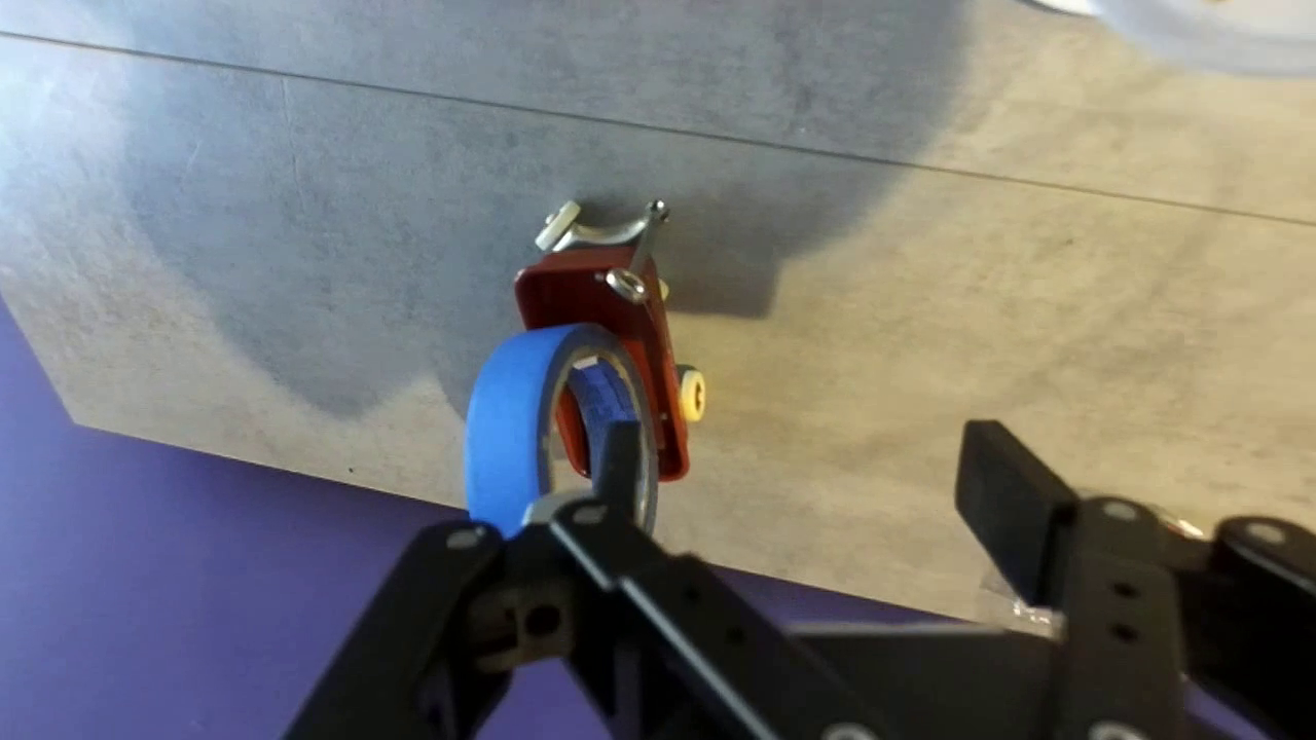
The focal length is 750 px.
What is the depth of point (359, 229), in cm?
31.0
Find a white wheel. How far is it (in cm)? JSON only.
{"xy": [559, 222], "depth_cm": 27.2}
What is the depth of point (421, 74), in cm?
26.4
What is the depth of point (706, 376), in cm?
31.6
